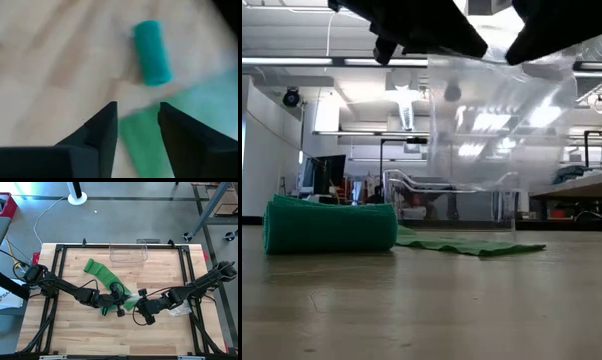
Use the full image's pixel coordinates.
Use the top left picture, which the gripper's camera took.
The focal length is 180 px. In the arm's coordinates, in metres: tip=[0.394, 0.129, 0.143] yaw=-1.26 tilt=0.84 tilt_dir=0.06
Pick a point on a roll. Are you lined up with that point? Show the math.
Roll: pixel (152, 52)
Spot straight below the gripper: (100, 138)
Gap right in the picture ~ 0.068 m
Gap up in the picture ~ 0.126 m
Picture right, in the arm's axes = (cos(yaw), sin(yaw)) = (cos(-1.26), sin(-1.26)) = (0.306, -0.952)
Picture up, in the arm's axes = (-sin(yaw), cos(yaw)) = (0.952, 0.306)
Move = gap right * picture right + gap up * picture up = 0.068 * (0.306, -0.952) + 0.126 * (0.952, 0.306) = (0.141, -0.026) m
New position = tip + move = (0.394, 0.129) + (0.141, -0.026) = (0.535, 0.103) m
Length of the move = sqrt(0.141**2 + (-0.026)**2) = 0.143 m
Lined up (within 0.02 m)? 0.143 >= 0.02, so no
